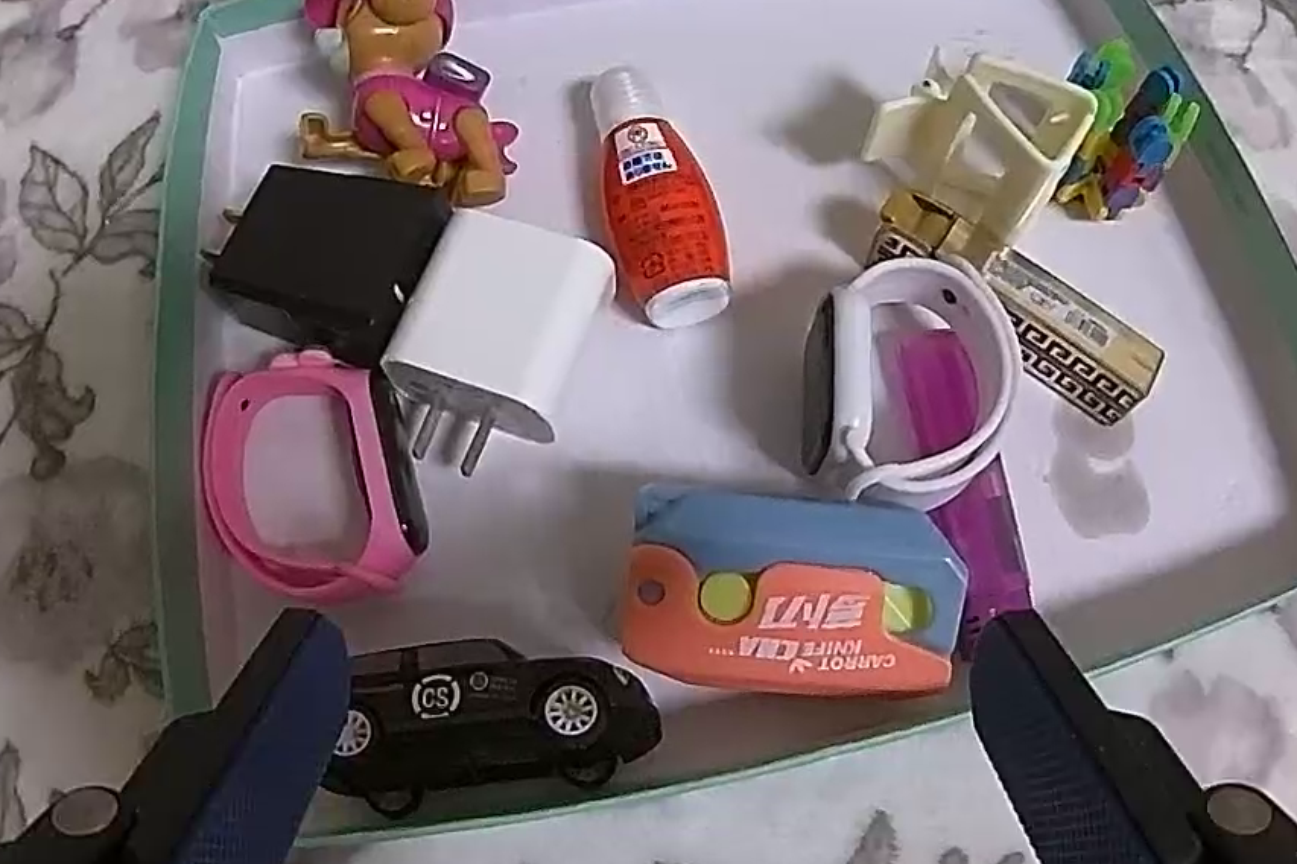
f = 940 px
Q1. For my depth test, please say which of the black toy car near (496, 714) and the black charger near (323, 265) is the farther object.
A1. The black charger is the farther one.

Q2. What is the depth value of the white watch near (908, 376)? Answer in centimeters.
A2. About 22.6 cm from the camera.

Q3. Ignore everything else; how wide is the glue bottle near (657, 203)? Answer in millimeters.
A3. Just about 28 mm.

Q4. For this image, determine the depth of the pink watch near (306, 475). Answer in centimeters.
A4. 21.9 cm from the camera.

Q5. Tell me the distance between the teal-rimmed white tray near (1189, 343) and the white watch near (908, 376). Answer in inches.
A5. Roughly 3.6 in.

